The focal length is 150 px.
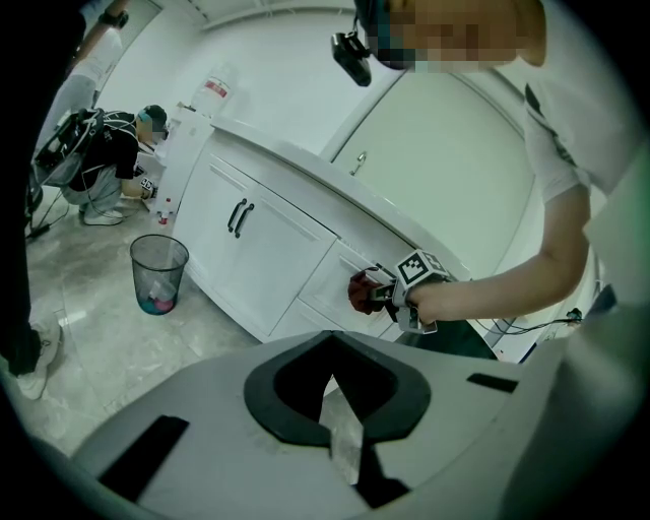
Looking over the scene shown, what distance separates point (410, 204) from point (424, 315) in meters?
0.90

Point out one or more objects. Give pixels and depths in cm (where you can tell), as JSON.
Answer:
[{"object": "cabinet", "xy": [268, 249], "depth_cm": 45.2}, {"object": "cloth", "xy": [363, 291], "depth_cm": 38.9}, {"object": "mesh bin", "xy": [157, 273]}]

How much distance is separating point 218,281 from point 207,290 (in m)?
0.10

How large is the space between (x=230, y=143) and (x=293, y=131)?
60.2 centimetres

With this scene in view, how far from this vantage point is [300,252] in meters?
0.44

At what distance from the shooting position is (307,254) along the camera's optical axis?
1.431ft

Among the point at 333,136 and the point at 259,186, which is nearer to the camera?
the point at 259,186

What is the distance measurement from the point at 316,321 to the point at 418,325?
311mm

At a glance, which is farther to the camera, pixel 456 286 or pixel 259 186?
pixel 259 186

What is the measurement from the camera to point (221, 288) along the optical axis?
514 mm

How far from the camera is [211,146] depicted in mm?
419

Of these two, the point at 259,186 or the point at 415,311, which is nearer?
the point at 415,311

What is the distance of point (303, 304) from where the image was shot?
0.47m

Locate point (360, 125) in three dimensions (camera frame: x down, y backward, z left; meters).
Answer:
(-0.974, -0.900, -0.223)

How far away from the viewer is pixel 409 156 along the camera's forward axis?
88.1 cm

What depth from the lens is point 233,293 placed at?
507 mm

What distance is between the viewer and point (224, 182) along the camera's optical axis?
1.432ft

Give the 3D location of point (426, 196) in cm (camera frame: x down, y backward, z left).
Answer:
(-42.6, -90.8, -66.2)
